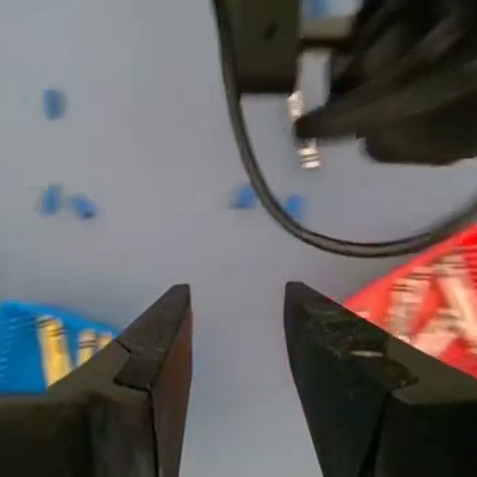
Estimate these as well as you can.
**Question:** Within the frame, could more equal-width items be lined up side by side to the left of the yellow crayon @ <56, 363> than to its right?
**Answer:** no

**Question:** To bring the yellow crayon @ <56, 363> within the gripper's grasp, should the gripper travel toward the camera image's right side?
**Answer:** no

